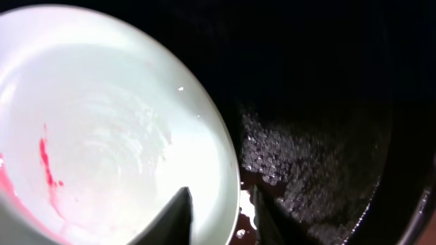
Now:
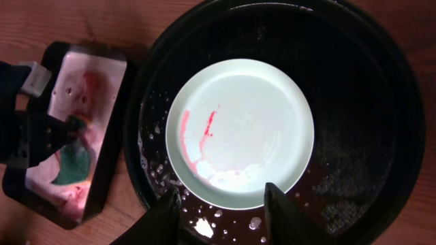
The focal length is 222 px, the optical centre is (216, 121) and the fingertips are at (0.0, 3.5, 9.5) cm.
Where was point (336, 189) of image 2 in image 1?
[301, 213]
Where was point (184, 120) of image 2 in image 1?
[3, 171]
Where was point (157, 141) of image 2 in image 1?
out of view
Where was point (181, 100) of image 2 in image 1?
out of view
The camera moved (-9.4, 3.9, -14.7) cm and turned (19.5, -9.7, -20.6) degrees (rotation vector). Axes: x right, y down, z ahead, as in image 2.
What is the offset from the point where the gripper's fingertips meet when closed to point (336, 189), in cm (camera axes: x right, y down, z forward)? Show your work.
In image 1: (301, 213)
Lens distortion: small
Corrected for the turn = (301, 213) rotated by (-19.5, 9.7, 20.6) degrees = (309, 379)
Parallax in y = 379 - 189 = 190 px
Pixels from centre = 379 - 121 = 258 px
Depth = (focal length * move down - pixels from centre * move ahead) / parallax = (222 * 3.9 - 258 * (-14.7)) / 190 = (865.8 - (-3792.6)) / 190 = 4658.4 / 190 = 24.5 cm
Right of the camera: about 13.5 cm
Down from the camera: about 7.6 cm
Offset = (right, down, depth) - fingertips = (13.5, 7.6, 24.5) - (0.0, 3.5, 9.5) = (13.5, 4.1, 15.0) cm
If I closed now, would that point be between the fingertips? no
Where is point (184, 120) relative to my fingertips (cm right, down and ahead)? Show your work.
In image 1: (3, 171)
Lens distortion: small
Corrected for the turn = (3, 171) rotated by (-19.5, 9.7, 20.6) degrees = (37, 173)
Parallax in x = 37 - 184 = -147 px
Pixels from centre = 37 - 216 = -179 px
Depth = (focal length * move right - pixels from centre * move ahead) / parallax = (222 * (-9.4) - (-179) * (-14.7)) / (-147) = (-2086.8 - 2631.3) / (-147) = -4718.1 / (-147) = 32.1 cm
Right of the camera = (x - centre x) * depth / focal length = (184 - 216) * 32.1 / 222 = -4.6 cm
Down from the camera = (y - centre y) * depth / focal length = (120 - 121) * 32.1 / 222 = -0.1 cm
Offset = (right, down, depth) - fingertips = (-4.6, -0.1, 32.1) - (0.0, 3.5, 9.5) = (-4.6, -3.6, 22.6) cm
If I closed now, would that point be between the fingertips? no
